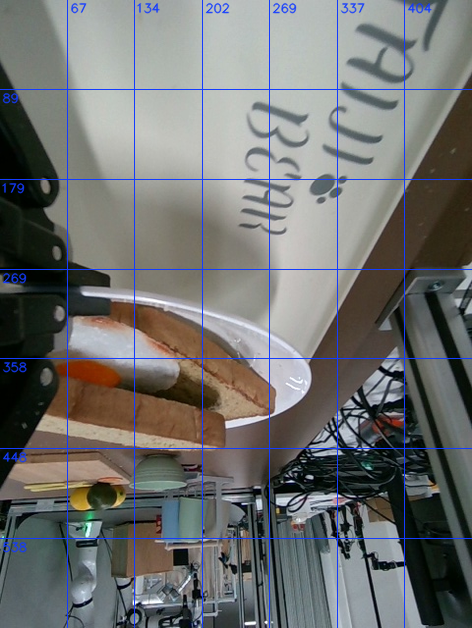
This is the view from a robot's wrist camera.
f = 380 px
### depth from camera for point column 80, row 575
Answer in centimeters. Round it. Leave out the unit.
229

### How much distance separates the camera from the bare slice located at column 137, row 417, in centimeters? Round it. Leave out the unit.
17

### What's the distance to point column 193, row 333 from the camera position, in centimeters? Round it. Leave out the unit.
19

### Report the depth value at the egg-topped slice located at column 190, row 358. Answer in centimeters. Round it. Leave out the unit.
18

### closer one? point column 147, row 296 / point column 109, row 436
point column 147, row 296

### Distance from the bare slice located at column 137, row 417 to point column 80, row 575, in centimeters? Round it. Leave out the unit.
276

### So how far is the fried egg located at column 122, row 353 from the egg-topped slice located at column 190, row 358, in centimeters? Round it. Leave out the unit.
3

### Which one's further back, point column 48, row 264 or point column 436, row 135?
point column 436, row 135

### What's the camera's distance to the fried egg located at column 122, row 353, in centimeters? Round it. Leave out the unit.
17

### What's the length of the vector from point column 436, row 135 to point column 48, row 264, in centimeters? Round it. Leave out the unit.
18

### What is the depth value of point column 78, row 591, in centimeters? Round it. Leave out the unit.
225

